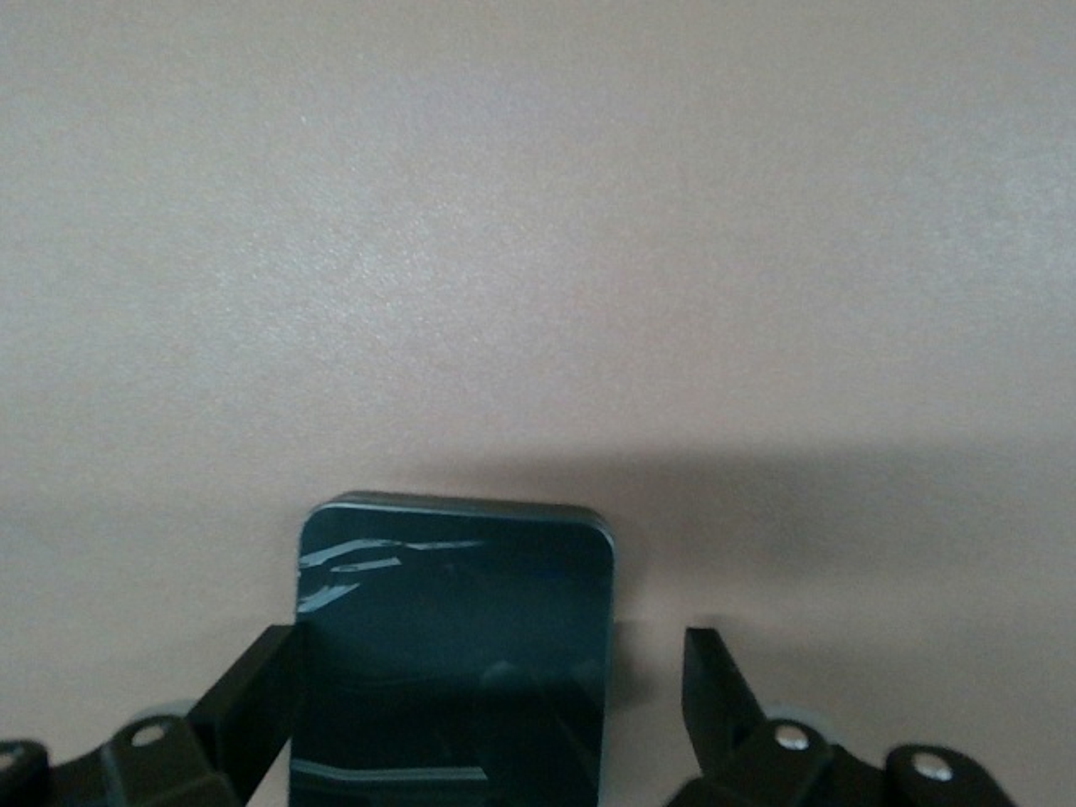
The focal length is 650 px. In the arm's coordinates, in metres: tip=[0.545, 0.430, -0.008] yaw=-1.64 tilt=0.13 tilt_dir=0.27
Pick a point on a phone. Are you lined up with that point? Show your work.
Phone: pixel (454, 656)
Going straight down, the gripper lands at: (499, 642)
Offset right in the picture ~ -0.009 m
Offset up in the picture ~ 0.002 m
Picture right, in the arm's axes = (cos(yaw), sin(yaw)) = (cos(-1.64), sin(-1.64)) = (-0.069, -0.998)
Picture up, in the arm's axes = (-sin(yaw), cos(yaw)) = (0.998, -0.069)
Move = offset right * picture right + offset up * picture up = -0.009 * (-0.069, -0.998) + 0.002 * (0.998, -0.069) = (0.003, 0.009) m
Goal = tip + move = (0.545, 0.430) + (0.003, 0.009) = (0.548, 0.439) m
Length of the move = sqrt(0.003**2 + 0.009**2) = 0.009 m
Lined up (within 0.02 m)? 0.009 < 0.02, so yes
